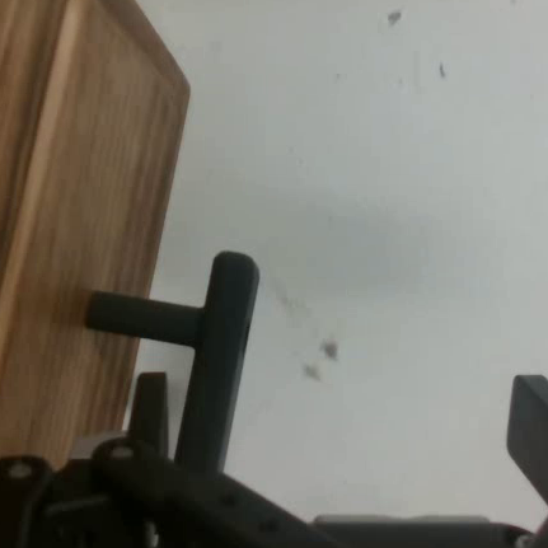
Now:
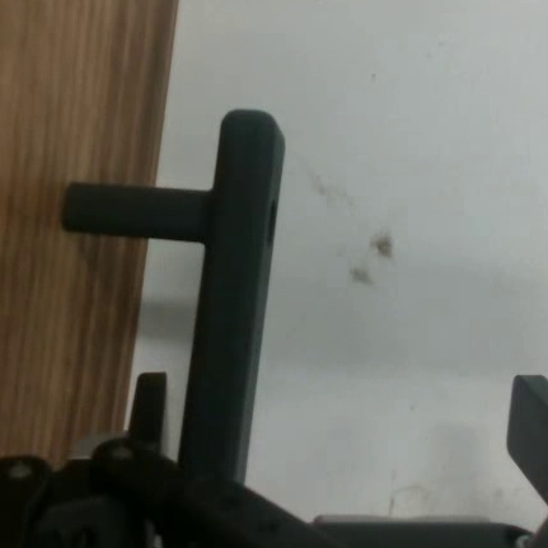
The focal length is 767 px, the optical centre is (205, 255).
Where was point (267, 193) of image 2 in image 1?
[244, 317]
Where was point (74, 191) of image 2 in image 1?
[96, 297]
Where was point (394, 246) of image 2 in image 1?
[338, 349]
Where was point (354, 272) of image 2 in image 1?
[306, 369]
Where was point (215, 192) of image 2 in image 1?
[205, 310]
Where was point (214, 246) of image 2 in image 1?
[202, 353]
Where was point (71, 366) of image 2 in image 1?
[80, 433]
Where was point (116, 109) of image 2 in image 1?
[130, 232]
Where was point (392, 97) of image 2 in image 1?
[344, 233]
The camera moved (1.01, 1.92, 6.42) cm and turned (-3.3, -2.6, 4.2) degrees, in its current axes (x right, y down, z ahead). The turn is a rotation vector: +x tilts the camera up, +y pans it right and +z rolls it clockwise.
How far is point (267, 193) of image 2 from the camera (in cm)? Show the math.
In image 1: (244, 317)
Lens distortion: small
With the camera's turn undone = (244, 317) rotated by (3.3, 2.6, -4.2) degrees = (282, 269)
Shift in y = 269 - 193 = 76 px
Pixels from centre = 269 - 255 = 14 px
Depth = (focal length · move down - pixels from centre · move ahead) / shift = (767 · 1.92 - 14 · 6.42) / 76 = (1472.64 - 89.88) / 76 = 1382.76 / 76 = 18.2 cm
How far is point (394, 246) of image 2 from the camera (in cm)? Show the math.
In image 1: (338, 349)
Lens distortion: small
With the camera's turn undone = (338, 349) rotated by (3.3, 2.6, -4.2) degrees = (378, 294)
Shift in y = 294 - 246 = 48 px
Pixels from centre = 294 - 255 = 39 px
Depth = (focal length · move down - pixels from centre · move ahead) / shift = (767 · 1.92 - 39 · 6.42) / 48 = (1472.64 - 250.38) / 48 = 1222.26 / 48 = 25.5 cm
